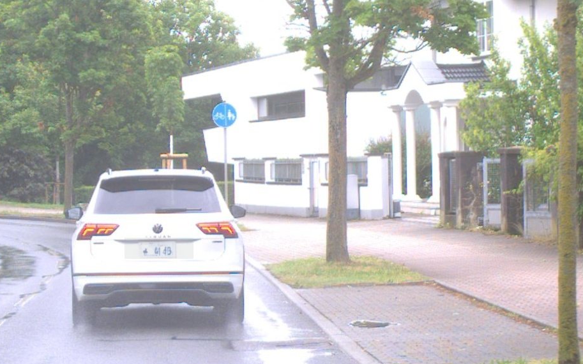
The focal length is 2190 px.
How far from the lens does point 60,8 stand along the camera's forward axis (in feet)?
217

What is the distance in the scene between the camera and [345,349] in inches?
816

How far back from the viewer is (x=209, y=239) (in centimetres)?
2179

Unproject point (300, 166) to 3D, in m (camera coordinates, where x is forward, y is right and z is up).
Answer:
(75.51, 0.31, 0.55)

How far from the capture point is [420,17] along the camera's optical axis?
3012 centimetres

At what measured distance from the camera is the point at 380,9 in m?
30.2

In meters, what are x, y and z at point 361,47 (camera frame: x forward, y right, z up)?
(32.69, 1.04, 2.00)

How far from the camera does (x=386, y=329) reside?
896 inches

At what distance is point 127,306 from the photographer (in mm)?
21707

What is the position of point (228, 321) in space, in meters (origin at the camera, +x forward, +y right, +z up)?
(21.51, -0.62, -1.37)

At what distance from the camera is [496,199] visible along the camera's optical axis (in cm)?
4447

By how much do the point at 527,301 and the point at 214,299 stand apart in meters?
5.15

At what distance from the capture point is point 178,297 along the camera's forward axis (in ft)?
70.9
